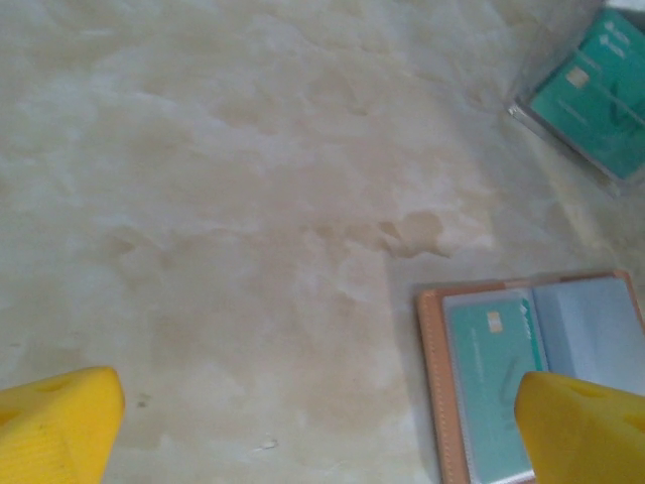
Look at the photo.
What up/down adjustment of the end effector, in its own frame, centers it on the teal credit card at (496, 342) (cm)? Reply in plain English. In gripper coordinates, the vertical correction needed to align with the teal credit card at (496, 342) is 6.6 cm down.
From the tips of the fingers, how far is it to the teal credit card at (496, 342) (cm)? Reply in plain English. About 15.0 cm from the teal credit card at (496, 342).
